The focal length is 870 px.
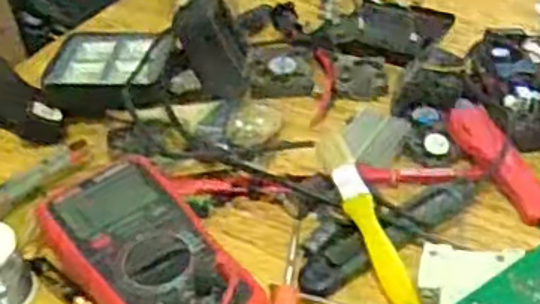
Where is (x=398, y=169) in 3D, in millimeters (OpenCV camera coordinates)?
(105, 15, 701)

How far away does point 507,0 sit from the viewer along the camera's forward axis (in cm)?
87.8

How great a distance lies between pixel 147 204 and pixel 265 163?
121 mm

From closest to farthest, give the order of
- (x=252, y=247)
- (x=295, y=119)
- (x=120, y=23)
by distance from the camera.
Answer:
(x=252, y=247) → (x=295, y=119) → (x=120, y=23)

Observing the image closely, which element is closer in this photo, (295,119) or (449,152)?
(449,152)

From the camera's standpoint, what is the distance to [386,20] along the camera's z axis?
84.6 centimetres

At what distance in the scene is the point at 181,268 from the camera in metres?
0.608

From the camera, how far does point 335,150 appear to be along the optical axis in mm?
682

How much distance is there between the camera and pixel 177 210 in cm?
65.3

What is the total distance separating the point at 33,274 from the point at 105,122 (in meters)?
0.182

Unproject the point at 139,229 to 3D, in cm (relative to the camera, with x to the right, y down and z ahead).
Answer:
(-9.1, 5.4, 63.2)

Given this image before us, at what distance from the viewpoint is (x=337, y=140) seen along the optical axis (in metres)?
0.682

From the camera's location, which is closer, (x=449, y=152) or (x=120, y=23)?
(x=449, y=152)

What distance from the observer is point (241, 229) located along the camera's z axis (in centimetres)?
68.3

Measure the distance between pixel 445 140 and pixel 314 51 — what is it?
0.616 feet

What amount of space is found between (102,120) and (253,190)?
180 millimetres

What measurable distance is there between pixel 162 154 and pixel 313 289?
211mm

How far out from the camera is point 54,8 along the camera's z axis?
1032mm

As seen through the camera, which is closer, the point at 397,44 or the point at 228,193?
the point at 228,193

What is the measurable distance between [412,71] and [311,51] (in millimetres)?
107

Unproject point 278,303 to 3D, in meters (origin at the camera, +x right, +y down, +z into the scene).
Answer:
(0.007, 0.104, 0.611)

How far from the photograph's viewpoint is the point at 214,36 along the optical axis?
79.0 centimetres

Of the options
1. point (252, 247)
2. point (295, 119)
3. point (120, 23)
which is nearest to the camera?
point (252, 247)
